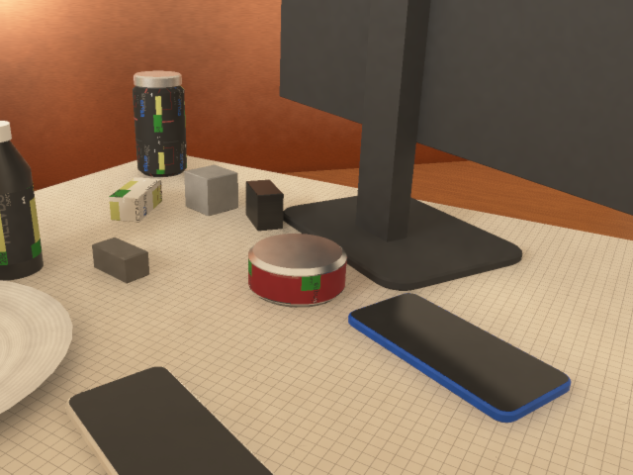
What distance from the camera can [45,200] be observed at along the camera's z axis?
29.18 inches

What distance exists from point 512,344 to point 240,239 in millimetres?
291

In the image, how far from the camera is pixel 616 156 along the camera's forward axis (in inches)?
17.29

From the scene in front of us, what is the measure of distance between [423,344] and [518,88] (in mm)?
212

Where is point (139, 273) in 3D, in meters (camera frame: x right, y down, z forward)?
(-0.157, 0.032, 0.554)

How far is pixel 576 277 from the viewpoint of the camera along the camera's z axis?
600mm

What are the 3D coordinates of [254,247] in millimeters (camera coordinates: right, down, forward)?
(-53, 9, 544)

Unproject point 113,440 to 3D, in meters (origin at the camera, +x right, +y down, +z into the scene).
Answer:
(-0.114, 0.114, 0.349)

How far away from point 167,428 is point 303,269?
0.186 meters

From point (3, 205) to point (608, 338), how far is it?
1.633 ft

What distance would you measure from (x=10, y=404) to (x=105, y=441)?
2.60 inches

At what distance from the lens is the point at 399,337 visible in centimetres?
46.8

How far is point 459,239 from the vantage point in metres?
0.648

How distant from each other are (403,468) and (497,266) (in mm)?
298

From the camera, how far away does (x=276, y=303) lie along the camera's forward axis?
51.9 cm

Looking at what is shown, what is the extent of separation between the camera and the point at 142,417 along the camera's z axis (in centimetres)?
36.9

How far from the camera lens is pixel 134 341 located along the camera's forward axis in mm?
460

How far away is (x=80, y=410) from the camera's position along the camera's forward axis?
1.219 ft
